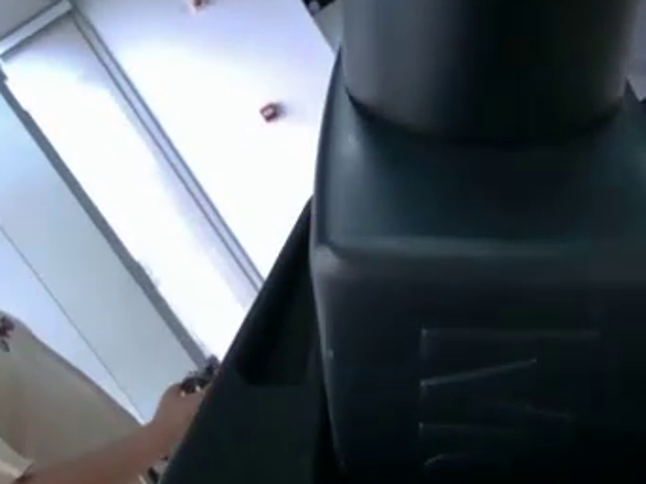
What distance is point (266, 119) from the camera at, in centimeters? 349.3 cm
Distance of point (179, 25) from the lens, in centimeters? 340.1 cm
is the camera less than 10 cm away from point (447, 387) Yes
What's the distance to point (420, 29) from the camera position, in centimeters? 5.9 cm
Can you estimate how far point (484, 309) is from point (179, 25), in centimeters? 362.9 cm
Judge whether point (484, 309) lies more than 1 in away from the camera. Yes
